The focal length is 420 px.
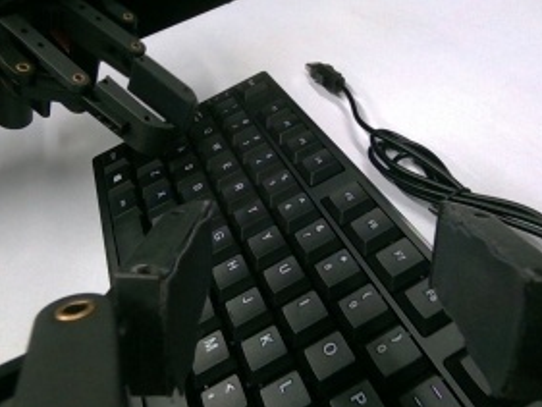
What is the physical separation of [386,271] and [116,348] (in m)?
0.116

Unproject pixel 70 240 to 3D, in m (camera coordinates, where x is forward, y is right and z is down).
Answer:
(0.248, -0.117, 0.021)

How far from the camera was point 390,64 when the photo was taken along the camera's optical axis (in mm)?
282

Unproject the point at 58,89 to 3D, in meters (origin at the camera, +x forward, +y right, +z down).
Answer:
(0.203, -0.102, -0.055)

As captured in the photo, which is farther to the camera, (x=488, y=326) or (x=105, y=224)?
(x=105, y=224)

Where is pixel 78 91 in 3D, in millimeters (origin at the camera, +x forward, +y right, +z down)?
(203, -93, -54)

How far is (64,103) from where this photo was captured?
0.211m

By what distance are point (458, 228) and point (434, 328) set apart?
0.065 m

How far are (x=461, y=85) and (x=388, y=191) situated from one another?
95 mm

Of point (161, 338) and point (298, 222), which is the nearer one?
point (161, 338)

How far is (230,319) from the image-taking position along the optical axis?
0.163 m

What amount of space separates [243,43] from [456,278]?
1.044 ft

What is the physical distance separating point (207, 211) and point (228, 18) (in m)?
0.364

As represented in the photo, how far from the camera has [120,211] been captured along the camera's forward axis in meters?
0.227

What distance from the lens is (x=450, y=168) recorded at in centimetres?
20.8

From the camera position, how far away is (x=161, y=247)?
3.03 inches

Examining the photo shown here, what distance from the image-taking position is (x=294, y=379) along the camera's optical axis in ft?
0.458

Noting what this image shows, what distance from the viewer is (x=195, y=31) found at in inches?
16.00

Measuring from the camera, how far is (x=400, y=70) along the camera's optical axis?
27.5 cm

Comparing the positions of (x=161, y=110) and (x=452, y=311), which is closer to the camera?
(x=452, y=311)

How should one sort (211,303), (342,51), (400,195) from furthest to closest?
(342,51), (400,195), (211,303)

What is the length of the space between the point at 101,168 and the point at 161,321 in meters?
0.217

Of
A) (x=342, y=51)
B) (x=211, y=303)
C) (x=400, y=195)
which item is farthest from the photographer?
(x=342, y=51)
